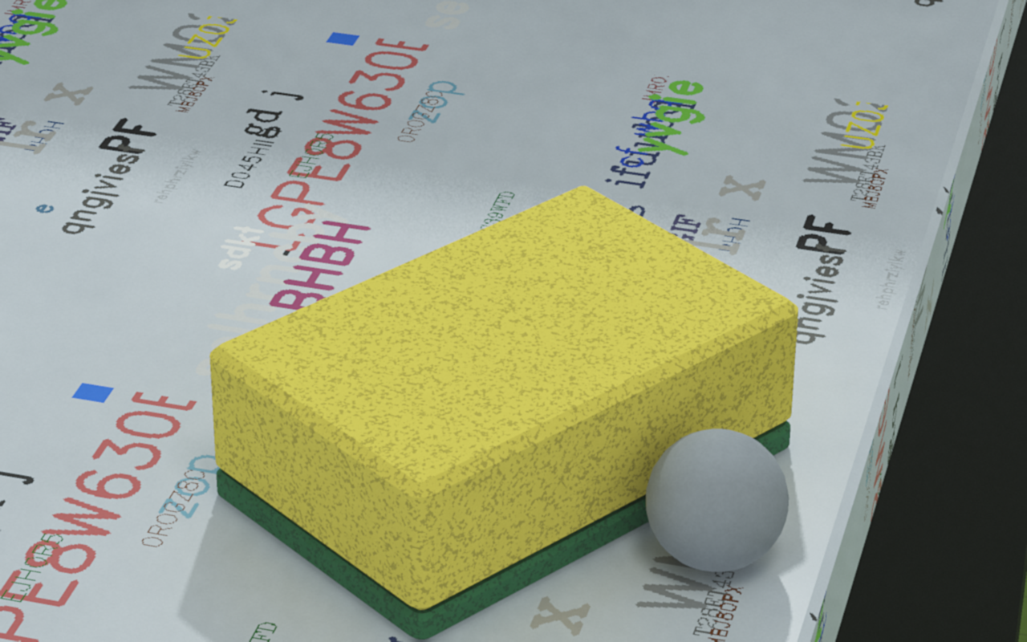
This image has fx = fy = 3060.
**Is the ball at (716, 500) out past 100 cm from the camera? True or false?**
false

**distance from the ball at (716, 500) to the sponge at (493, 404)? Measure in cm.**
about 4.4 cm

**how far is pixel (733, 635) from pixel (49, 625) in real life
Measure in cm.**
about 12.5 cm

